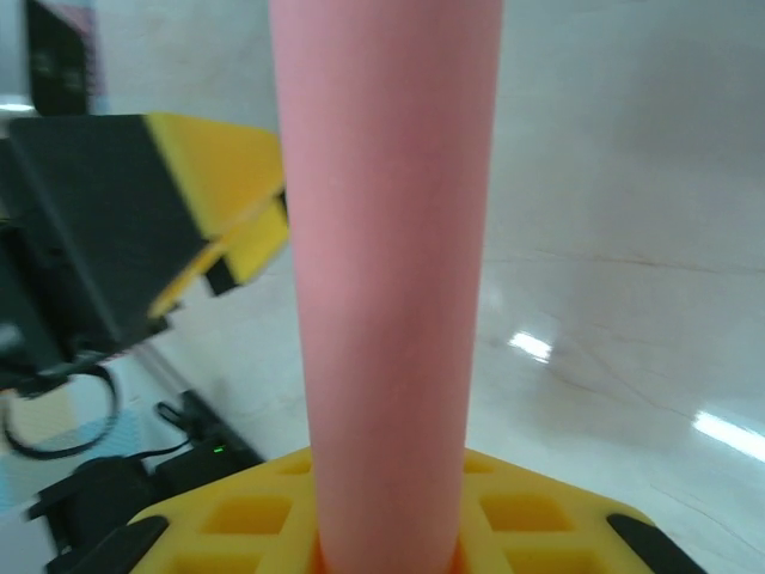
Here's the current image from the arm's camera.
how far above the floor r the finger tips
I'd estimate 4.5 in.
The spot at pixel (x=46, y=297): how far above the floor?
Its height is 5.8 in.
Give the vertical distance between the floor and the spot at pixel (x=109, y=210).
Its height is 5.3 in.
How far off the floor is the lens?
The camera is at 6.7 in.
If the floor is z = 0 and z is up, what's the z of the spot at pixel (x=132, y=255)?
Its height is 5.2 in.
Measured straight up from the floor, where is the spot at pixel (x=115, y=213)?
It's 5.2 in up.
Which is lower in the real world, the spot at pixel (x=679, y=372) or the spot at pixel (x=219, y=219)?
The spot at pixel (x=679, y=372) is lower.
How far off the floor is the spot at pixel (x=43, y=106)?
It's 5.0 in up.
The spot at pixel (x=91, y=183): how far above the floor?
It's 5.4 in up.
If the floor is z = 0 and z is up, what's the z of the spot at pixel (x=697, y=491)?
Its height is 0.0 in.
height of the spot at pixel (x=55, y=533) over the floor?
Its height is 5.8 in.
